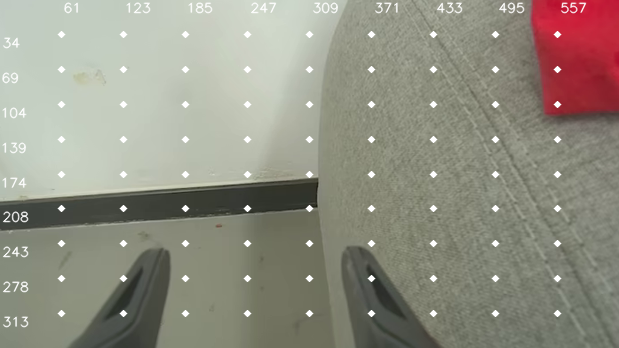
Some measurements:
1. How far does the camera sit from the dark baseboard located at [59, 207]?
0.556 metres
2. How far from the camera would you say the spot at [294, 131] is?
0.506 metres
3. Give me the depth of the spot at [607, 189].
0.110 metres
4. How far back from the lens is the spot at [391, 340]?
0.076 metres
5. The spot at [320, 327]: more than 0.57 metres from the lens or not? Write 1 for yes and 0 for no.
0
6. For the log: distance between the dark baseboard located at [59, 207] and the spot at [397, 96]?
0.520 metres
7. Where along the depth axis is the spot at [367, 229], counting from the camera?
0.197 metres
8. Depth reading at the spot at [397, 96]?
0.199 metres
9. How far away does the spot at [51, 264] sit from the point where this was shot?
0.527 metres
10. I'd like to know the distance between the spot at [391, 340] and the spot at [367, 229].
0.121 metres
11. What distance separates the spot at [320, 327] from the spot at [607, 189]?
0.379 metres
